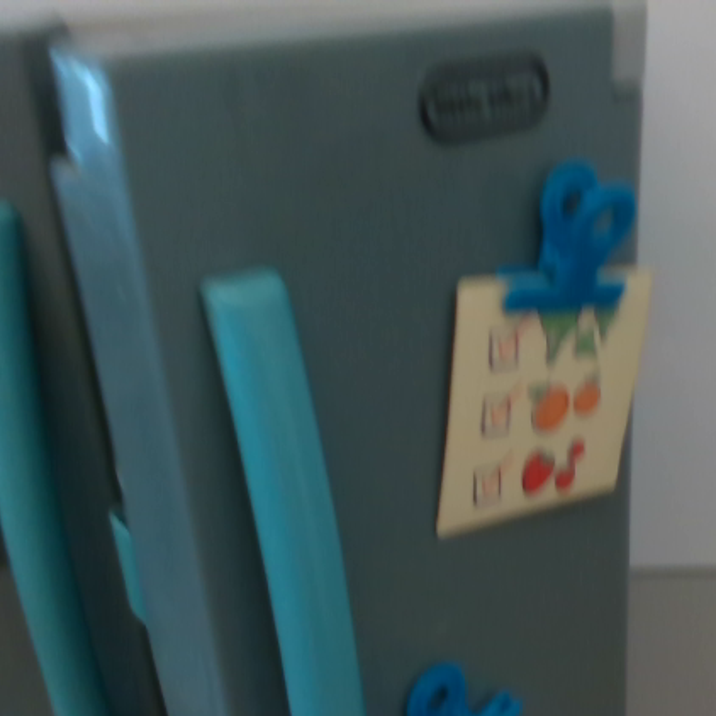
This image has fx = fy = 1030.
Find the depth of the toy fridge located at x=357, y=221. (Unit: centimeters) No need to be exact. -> 26
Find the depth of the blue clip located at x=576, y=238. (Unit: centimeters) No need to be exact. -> 30
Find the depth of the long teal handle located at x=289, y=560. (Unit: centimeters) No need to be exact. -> 25
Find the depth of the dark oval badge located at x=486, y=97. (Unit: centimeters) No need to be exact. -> 28
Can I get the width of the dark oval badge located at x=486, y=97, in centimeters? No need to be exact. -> 2
